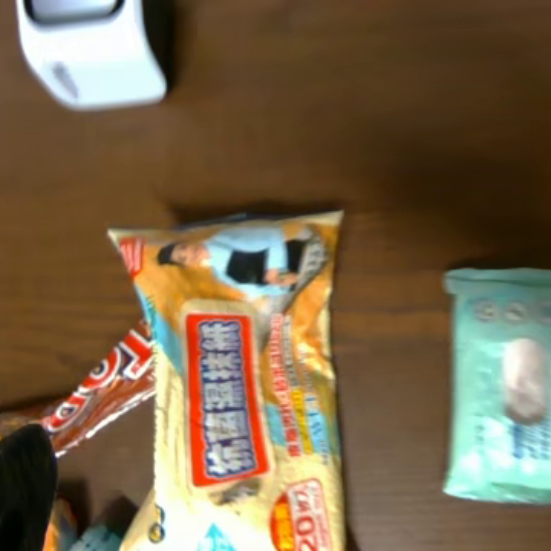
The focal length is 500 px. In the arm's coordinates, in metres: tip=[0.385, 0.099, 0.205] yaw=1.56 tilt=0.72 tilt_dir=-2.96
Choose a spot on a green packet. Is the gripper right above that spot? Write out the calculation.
Green packet: at (525, 308)
Spot straight below the gripper: (351, 425)
Error right in the picture ≈ 0.098 m
Error up in the picture ≈ 0.062 m
Picture right, in the arm's axes = (cos(yaw), sin(yaw)) = (cos(1.56), sin(1.56)) = (0.011, 1.000)
Picture up, in the arm's axes = (-sin(yaw), cos(yaw)) = (-1.000, 0.011)
Move = error right × picture right + error up × picture up = 0.098 × (0.011, 1.000) + 0.062 × (-1.000, 0.011) = (-0.061, 0.099) m
New position = tip + move = (0.385, 0.099) + (-0.061, 0.099) = (0.324, 0.198) m
Length of the move = √((-0.061)² + 0.099²) = 0.116 m
Lined up (within 0.02 m)? 0.116 ≥ 0.02, so no
